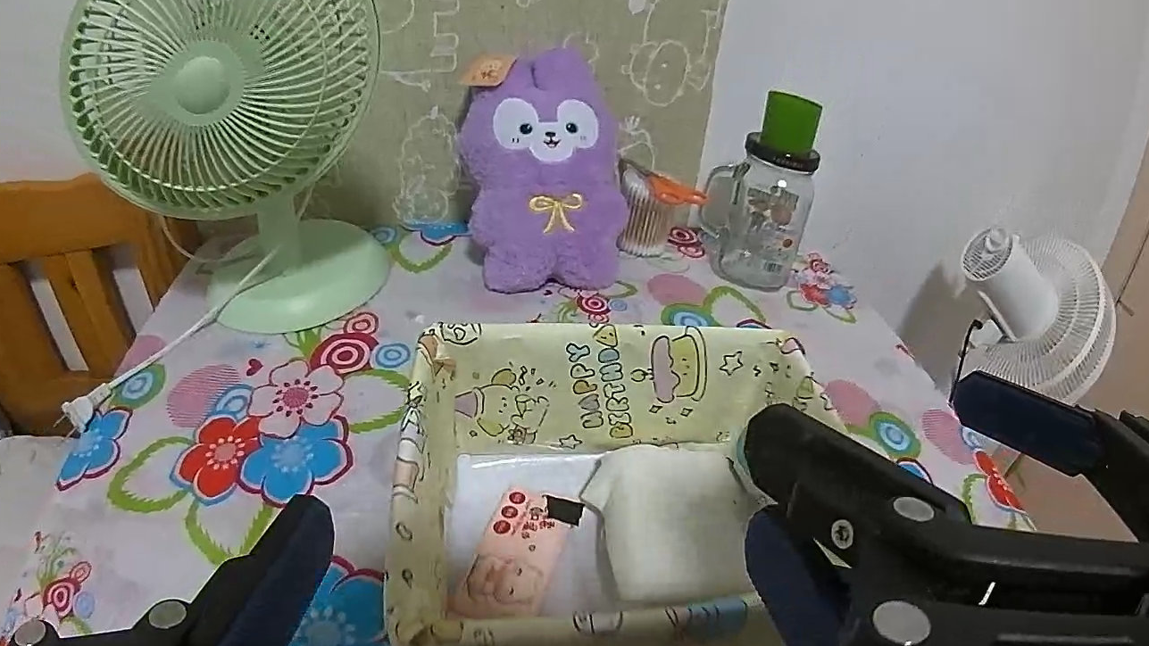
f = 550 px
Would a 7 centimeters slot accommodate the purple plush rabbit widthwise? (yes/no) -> no
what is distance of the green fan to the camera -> Somewhere near 23.6 centimeters.
